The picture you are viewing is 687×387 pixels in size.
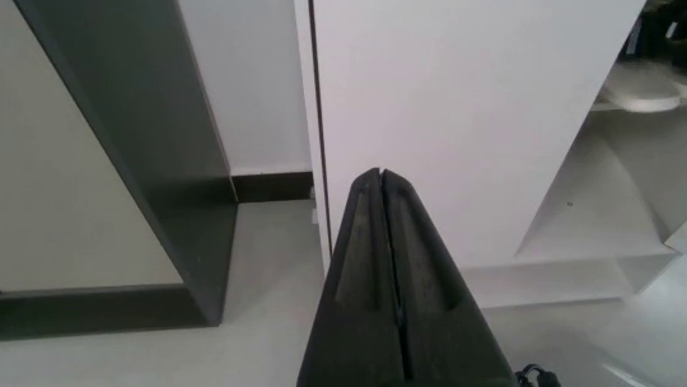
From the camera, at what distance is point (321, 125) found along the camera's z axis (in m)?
0.35

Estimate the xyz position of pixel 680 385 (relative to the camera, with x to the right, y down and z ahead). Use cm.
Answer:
(45.9, 26.1, 55.5)

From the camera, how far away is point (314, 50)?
0.30 m

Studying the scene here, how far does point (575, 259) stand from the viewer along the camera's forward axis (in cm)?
53.4

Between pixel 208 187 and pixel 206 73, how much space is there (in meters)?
0.16

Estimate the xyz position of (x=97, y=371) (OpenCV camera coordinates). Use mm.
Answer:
(-341, 246, 569)

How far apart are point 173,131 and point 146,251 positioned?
0.14 m

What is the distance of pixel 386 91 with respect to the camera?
33.4 cm

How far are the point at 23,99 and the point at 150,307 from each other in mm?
365

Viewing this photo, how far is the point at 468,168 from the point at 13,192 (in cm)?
42.3

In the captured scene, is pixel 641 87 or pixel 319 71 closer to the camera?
pixel 319 71

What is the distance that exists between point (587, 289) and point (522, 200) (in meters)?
0.31

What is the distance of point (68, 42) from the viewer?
30.0cm

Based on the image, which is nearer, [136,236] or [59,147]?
[59,147]

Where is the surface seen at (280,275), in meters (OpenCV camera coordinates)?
(-0.103, 0.132, 0.670)

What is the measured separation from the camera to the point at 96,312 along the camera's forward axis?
0.59 m

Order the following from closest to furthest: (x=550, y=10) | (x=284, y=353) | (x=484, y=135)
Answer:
(x=550, y=10) < (x=484, y=135) < (x=284, y=353)

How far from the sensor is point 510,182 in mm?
414

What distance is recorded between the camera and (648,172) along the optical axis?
568 millimetres

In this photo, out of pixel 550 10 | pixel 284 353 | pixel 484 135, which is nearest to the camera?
pixel 550 10

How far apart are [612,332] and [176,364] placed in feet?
2.07

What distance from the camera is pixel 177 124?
49.8 centimetres
